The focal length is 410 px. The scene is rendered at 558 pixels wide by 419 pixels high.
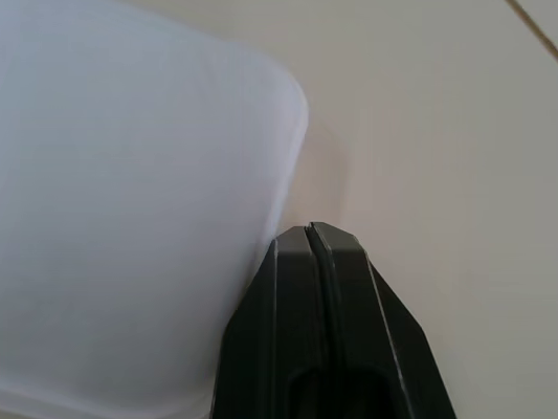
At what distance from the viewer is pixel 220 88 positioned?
0.099 meters

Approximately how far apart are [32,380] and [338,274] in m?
0.057

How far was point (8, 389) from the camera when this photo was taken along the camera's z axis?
7.0 cm

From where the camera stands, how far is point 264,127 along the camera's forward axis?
10.0cm

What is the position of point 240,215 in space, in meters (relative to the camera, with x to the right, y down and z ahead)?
(-0.009, 0.001, 0.092)

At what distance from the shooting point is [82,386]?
72 millimetres

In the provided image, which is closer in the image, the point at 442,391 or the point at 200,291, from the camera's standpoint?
the point at 442,391

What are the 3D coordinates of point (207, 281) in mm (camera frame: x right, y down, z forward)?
(-15, 15, 84)

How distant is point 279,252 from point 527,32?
142 millimetres

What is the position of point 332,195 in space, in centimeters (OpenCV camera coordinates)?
(1.3, -0.3, 10.3)

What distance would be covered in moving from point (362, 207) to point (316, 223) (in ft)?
0.105

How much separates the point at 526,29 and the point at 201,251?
14.8 centimetres

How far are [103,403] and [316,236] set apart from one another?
0.159 feet

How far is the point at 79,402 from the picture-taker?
0.071 metres

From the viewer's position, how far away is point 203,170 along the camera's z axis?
3.64 inches

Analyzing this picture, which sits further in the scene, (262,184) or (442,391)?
(262,184)

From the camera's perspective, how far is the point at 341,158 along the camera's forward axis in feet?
0.355

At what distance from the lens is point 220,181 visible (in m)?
0.093

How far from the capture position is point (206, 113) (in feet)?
0.317
